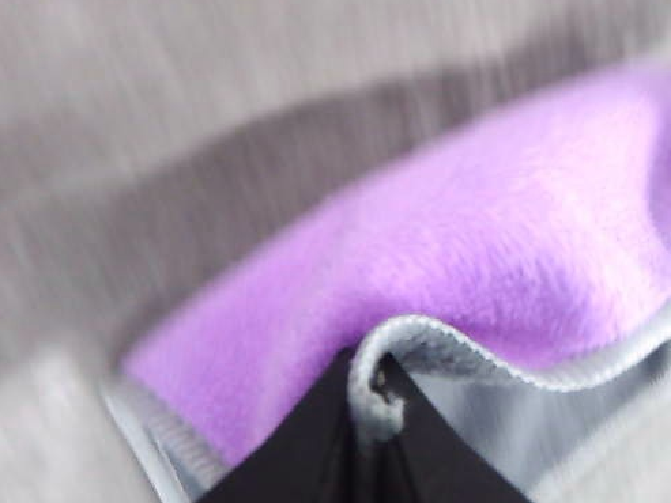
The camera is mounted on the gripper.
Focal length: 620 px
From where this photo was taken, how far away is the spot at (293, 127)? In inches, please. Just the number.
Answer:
6.8
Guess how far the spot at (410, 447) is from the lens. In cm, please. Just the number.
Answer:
8.7
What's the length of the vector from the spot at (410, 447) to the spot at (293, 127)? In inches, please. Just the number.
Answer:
4.3
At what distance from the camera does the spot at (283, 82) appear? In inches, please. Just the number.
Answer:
6.7
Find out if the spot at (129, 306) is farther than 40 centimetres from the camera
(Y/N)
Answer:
N.
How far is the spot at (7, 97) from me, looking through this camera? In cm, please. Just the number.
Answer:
13.6
